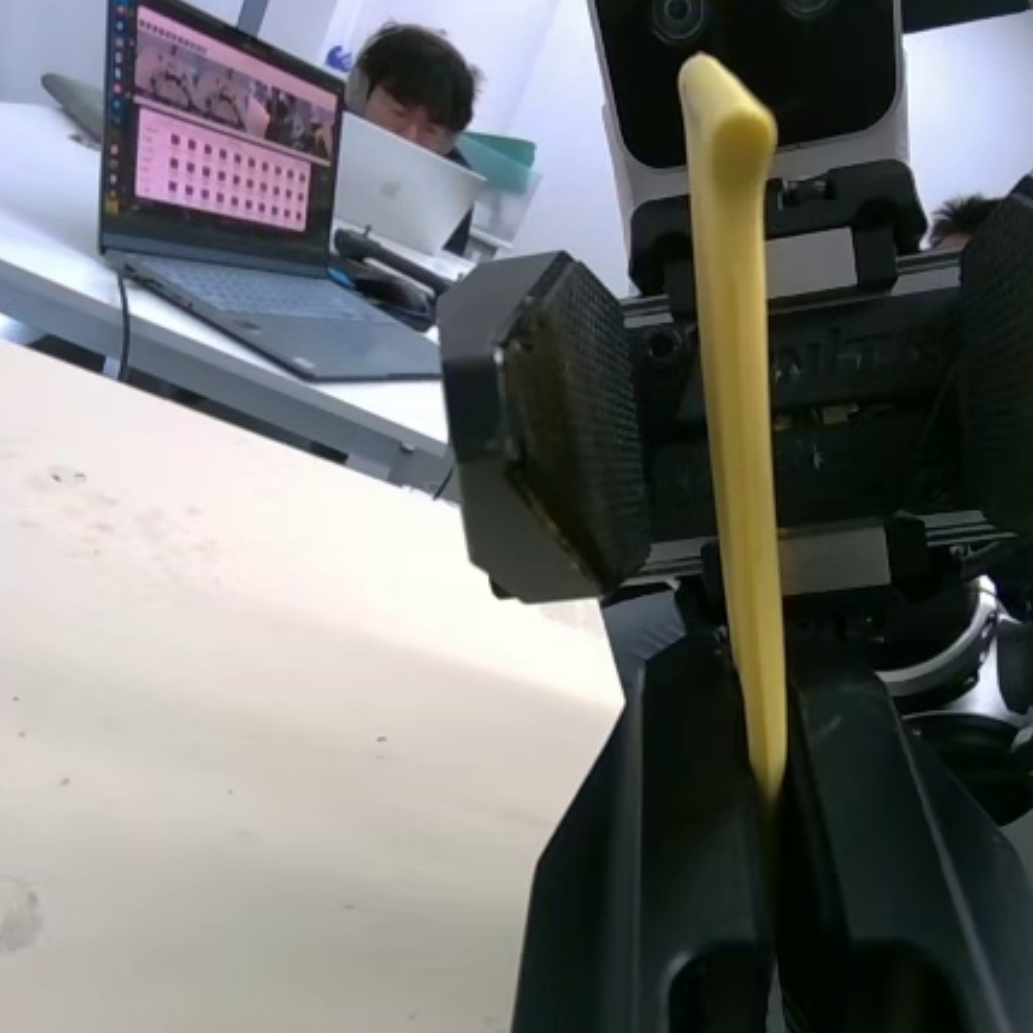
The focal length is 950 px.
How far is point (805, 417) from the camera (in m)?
0.127
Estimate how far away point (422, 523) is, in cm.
59.2
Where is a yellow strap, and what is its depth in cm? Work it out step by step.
Location: (730, 396)
Endpoints: (724, 66), (780, 789)
Size in the image = √((780 - 724)² + (789 - 66)²) = 725 px
Real size ≈ 5.0 cm
Depth = focal length × real size / size in the image = 950 × 5.0 / 725 = 6.6 cm
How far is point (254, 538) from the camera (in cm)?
47.1
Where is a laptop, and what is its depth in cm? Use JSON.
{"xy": [239, 169], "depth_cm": 94.2}
